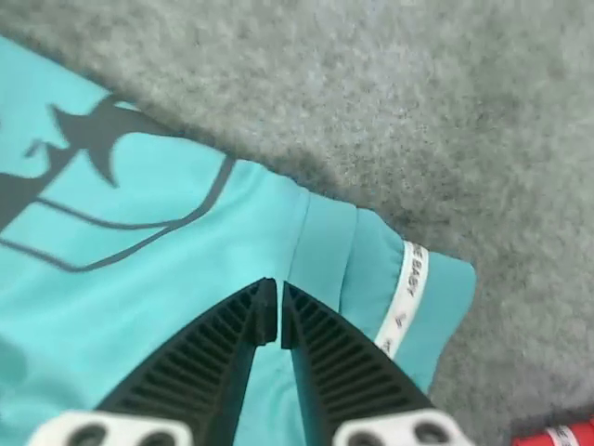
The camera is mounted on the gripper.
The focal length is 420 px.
Question: distance from camera to the white woven label strip seen at (403, 297)?
Answer: 0.166 m

Question: I want the depth gap: how far behind the spot at (151, 140) is the spot at (380, 68)?
Answer: 0.025 m

Question: From where this photo was taken, how far away is the spot at (572, 416)?
Answer: 0.208 m

Question: Am I right that the spot at (568, 176) is closer to the camera than the spot at (75, 97), or not? Reply YES or NO.
Answer: NO

Question: distance from camera to the spot at (213, 49)?
Answer: 0.165 m

